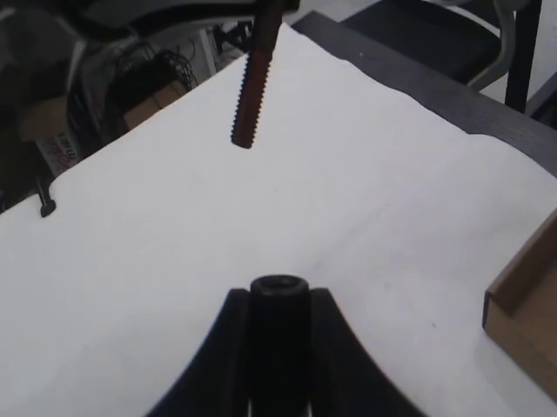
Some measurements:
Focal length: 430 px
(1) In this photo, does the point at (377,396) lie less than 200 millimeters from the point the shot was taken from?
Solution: Yep.
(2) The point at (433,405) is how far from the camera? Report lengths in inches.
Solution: 11.3 inches.
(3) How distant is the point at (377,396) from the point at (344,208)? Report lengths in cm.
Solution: 34.3 centimeters.
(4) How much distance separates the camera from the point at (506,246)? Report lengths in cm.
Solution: 35.9 centimeters.
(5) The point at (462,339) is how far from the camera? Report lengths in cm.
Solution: 31.4 centimeters.
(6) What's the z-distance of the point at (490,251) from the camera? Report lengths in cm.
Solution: 35.8 centimeters.
